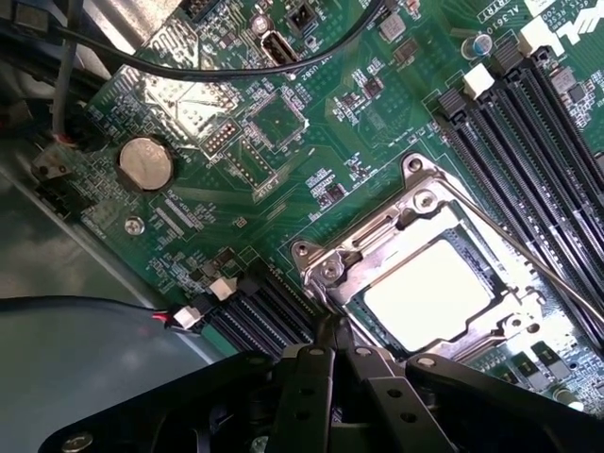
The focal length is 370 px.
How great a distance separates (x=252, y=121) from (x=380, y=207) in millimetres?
60

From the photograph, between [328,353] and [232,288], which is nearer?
[328,353]

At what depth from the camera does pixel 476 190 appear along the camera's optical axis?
0.145 meters

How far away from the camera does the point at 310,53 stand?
0.130 metres

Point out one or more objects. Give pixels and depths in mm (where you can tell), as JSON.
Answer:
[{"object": "motherboard", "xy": [284, 160], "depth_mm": 144}, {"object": "processor socket", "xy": [429, 275], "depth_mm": 150}, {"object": "black cable", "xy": [191, 75]}]

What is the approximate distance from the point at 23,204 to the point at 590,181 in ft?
0.712

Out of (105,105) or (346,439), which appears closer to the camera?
(346,439)

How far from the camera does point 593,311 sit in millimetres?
158

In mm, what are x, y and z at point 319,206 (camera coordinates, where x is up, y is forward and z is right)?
(10, 149, 7)

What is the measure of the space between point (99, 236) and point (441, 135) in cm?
14.4

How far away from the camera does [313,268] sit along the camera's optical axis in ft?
0.504

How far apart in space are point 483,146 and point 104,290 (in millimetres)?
162

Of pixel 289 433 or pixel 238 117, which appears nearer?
pixel 289 433

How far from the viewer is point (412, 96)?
13.4 cm

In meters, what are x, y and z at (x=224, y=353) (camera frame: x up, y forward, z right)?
(-0.057, 0.171, -0.036)

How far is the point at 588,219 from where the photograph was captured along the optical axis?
0.475 feet

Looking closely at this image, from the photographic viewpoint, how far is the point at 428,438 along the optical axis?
0.068m

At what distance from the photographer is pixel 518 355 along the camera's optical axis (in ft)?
0.559
